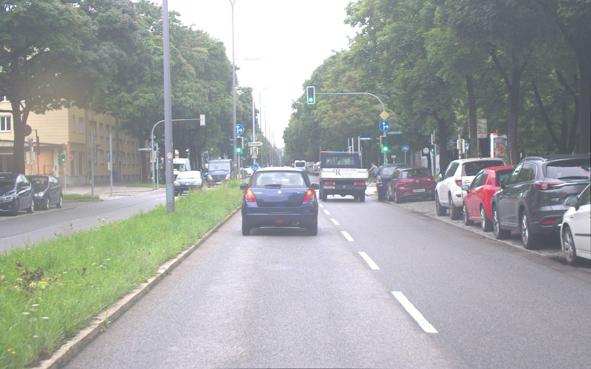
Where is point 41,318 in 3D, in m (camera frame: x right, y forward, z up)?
(-1.86, 7.78, -1.01)

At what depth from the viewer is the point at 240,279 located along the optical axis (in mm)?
14077

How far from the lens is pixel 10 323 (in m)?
7.41

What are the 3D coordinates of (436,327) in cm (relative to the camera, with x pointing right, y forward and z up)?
(137, 1012, -140)

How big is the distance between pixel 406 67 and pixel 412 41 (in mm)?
9614

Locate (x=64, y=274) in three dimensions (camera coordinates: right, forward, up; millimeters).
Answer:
(-2471, 11395, -1005)

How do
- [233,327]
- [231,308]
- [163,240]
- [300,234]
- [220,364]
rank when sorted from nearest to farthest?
[220,364] → [233,327] → [231,308] → [163,240] → [300,234]

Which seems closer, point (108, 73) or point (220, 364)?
point (220, 364)

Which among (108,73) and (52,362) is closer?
(52,362)

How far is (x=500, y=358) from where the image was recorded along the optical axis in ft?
28.1

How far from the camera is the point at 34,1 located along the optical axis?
40216 millimetres

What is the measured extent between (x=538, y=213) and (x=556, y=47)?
44.6ft

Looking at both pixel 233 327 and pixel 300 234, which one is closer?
pixel 233 327

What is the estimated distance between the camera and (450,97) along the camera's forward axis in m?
44.1

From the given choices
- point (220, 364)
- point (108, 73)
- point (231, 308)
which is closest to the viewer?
point (220, 364)

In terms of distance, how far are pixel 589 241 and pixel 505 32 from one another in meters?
11.4

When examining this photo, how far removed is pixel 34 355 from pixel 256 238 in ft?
49.4

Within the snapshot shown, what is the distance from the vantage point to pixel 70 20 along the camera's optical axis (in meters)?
41.5

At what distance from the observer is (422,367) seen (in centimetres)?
813

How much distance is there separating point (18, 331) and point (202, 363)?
1533 millimetres

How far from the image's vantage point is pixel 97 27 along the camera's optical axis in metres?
43.6

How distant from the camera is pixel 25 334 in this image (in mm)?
7197

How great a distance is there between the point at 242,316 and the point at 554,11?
49.6ft
